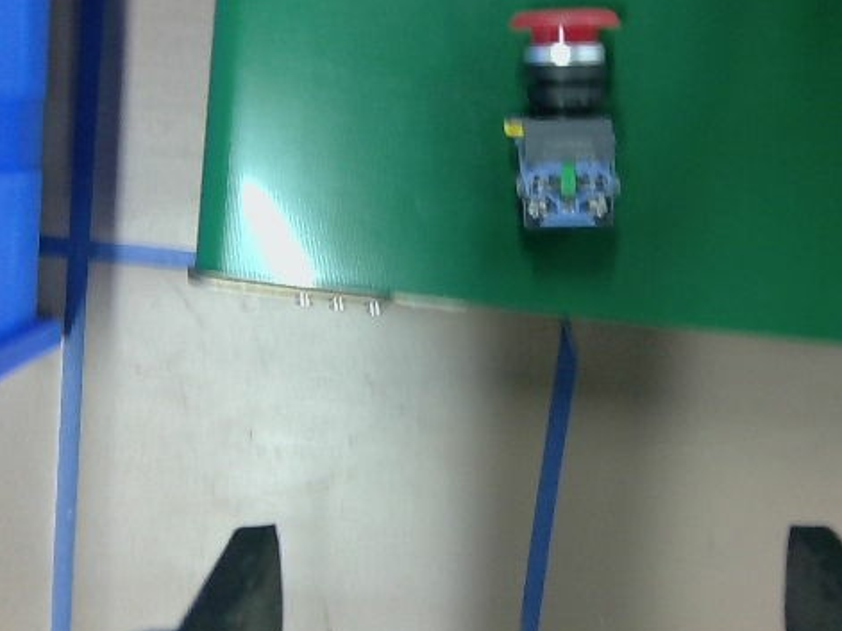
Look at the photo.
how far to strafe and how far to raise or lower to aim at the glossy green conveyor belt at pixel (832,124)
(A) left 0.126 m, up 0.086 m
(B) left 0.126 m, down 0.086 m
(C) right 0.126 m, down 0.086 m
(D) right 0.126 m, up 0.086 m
(D) right 0.126 m, up 0.086 m
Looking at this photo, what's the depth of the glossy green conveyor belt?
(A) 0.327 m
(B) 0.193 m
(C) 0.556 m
(A) 0.327 m
